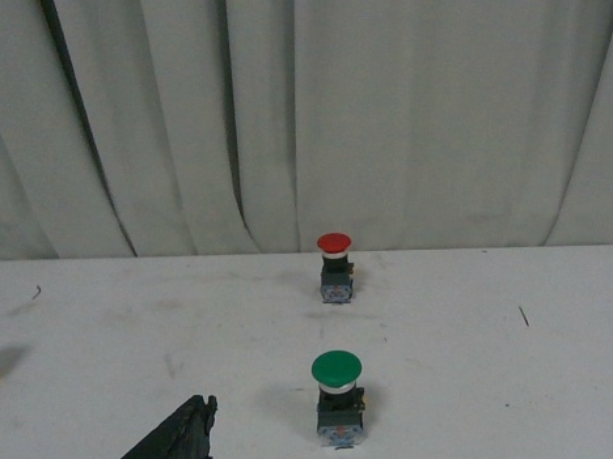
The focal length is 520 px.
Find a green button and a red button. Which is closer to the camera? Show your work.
Green button: pixel (335, 369), depth ~ 39.1 cm
Red button: pixel (332, 242), depth ~ 58.1 cm
Depths: 39.1 < 58.1
Closer to the camera: green button
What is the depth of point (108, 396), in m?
0.483
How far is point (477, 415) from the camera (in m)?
0.450
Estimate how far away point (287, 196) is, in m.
0.662
